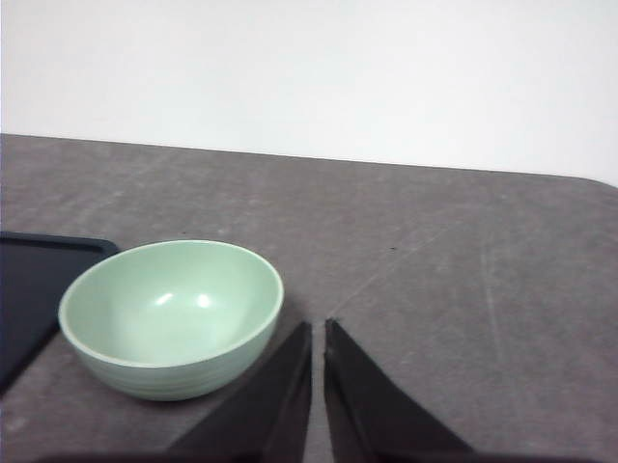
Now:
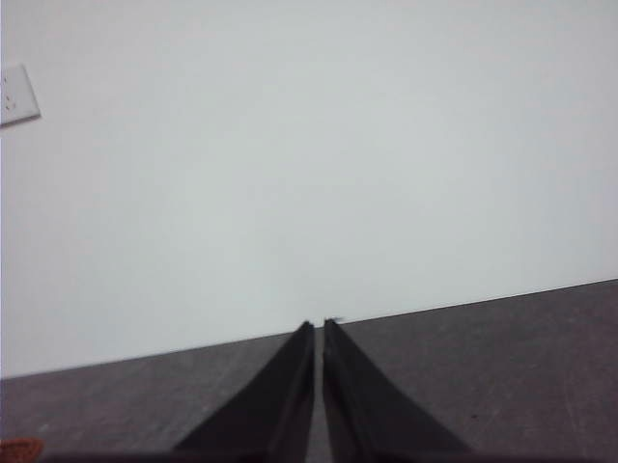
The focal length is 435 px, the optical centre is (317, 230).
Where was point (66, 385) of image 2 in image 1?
out of view
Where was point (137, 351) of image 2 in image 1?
[46, 130]
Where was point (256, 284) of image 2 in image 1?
[196, 87]
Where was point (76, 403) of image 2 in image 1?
out of view
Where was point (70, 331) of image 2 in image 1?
out of view
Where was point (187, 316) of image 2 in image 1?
[110, 104]
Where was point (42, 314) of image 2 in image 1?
out of view
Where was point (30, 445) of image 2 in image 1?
out of view
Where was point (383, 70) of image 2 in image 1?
out of view
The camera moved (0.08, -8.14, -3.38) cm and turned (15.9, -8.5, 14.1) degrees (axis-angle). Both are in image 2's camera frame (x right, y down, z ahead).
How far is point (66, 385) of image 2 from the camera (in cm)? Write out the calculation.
In image 1: out of view, so can't triangulate
Depth ≈ 76.7 cm
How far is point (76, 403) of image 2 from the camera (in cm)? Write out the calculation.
In image 1: out of view, so can't triangulate
Depth ≈ 68.8 cm
